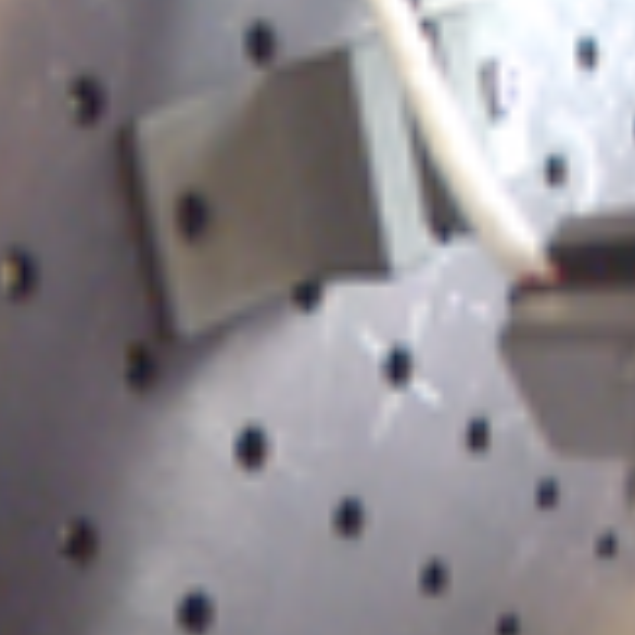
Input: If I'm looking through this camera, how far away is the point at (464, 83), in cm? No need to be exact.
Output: 18 cm.
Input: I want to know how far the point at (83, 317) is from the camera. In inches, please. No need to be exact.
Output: 7 in.
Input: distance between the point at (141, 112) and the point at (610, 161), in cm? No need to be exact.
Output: 12 cm.
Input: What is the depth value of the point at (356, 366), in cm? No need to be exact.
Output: 20 cm.
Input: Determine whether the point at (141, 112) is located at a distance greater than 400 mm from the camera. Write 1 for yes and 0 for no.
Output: 0
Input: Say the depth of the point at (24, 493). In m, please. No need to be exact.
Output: 0.16 m.
